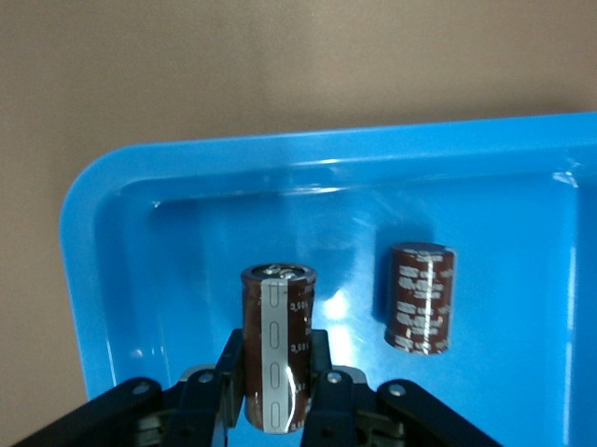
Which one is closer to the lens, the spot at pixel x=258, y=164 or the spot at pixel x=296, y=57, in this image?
the spot at pixel x=258, y=164
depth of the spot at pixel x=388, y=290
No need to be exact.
approximately 7 inches
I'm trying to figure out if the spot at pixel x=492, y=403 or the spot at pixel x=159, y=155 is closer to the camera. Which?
the spot at pixel x=159, y=155
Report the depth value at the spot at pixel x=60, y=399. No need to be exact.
approximately 7 inches
